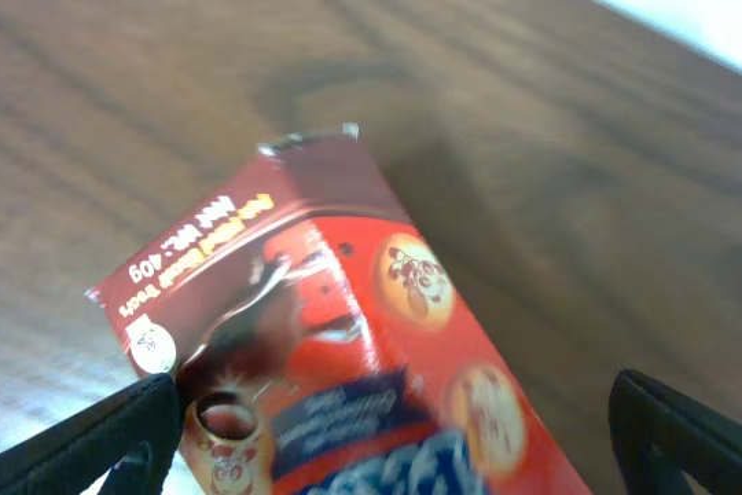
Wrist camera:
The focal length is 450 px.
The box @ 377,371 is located 1.7 cm from the end effector's fingertips.
